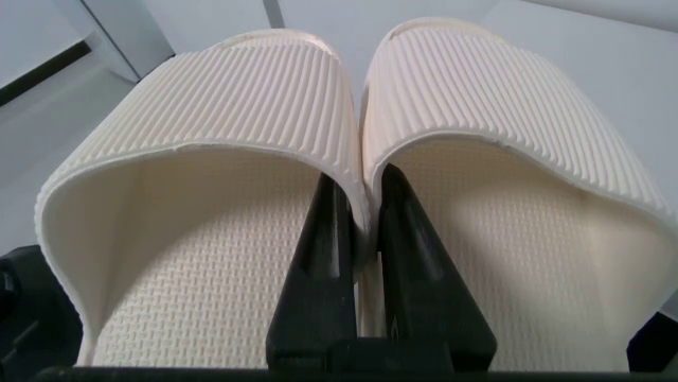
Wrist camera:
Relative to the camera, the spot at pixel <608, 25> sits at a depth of 36.0 centimeters.
